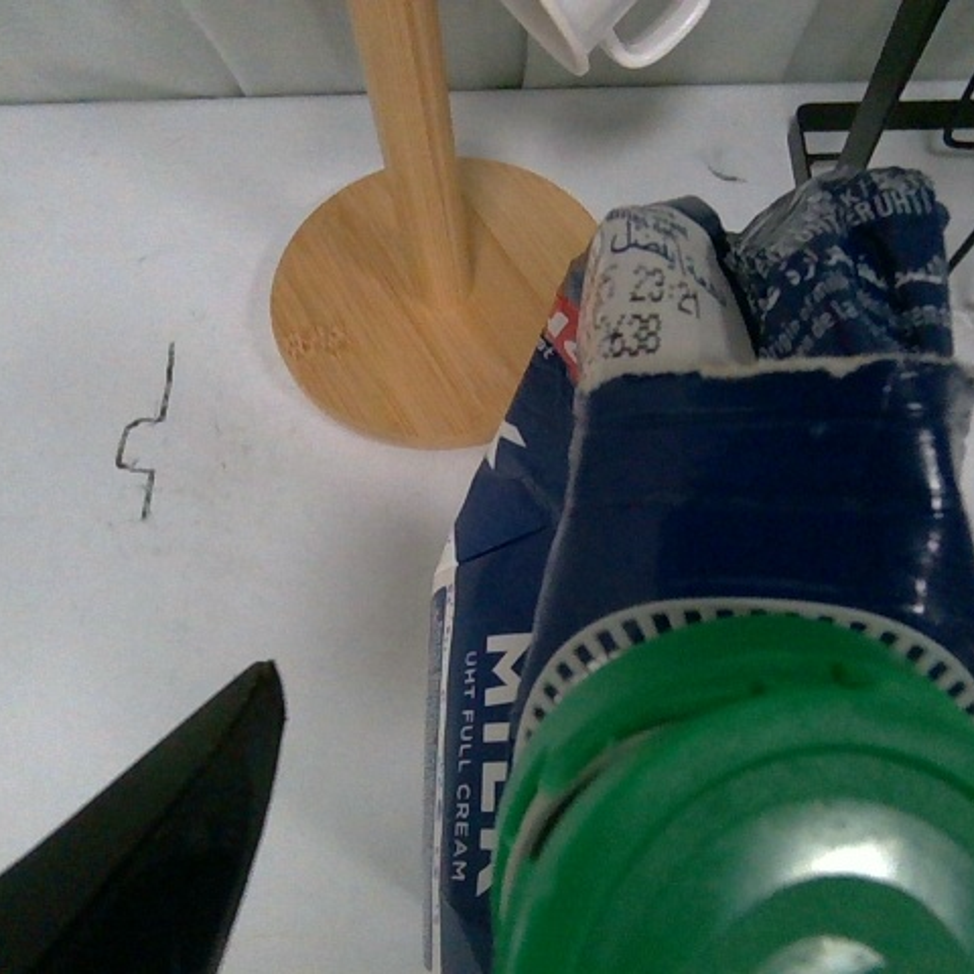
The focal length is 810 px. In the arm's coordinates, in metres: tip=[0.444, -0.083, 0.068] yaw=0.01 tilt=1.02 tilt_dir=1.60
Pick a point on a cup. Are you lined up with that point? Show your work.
Cup: pixel (569, 29)
Where the gripper would land if lowered straight down: (570, 671)
Gap right in the picture ≈ 0.006 m
Gap up in the picture ≈ 0.159 m
Picture right, in the arm's axes = (cos(yaw), sin(yaw)) = (cos(0.01), sin(0.01)) = (1.000, 0.010)
Picture up, in the arm's axes = (-sin(yaw), cos(yaw)) = (-0.010, 1.000)
Move = gap right × picture right + gap up × picture up = 0.006 × (1.000, 0.010) + 0.159 × (-0.010, 1.000) = (0.004, 0.159) m
Target = tip + move = (0.444, -0.083) + (0.004, 0.159) = (0.448, 0.076) m
Distance to move = √(0.004² + 0.159²) = 0.159 m
Lined up (within 0.02 m)? 0.159 ≥ 0.02, so no
